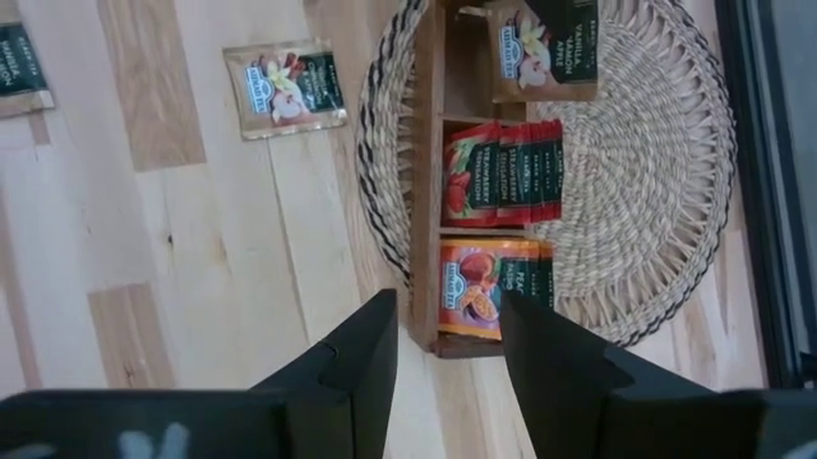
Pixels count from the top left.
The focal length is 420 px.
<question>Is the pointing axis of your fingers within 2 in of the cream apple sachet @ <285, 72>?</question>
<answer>no</answer>
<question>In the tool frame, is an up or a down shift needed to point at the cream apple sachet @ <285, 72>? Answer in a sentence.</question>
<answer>In the gripper's frame, pointing straight at the cream apple sachet @ <285, 72> requires the gripper to move up.</answer>
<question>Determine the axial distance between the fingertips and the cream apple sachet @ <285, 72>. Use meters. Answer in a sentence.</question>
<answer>Measured along the approach axis, the fingertips are short of the cream apple sachet @ <285, 72> by 0.224 m.</answer>
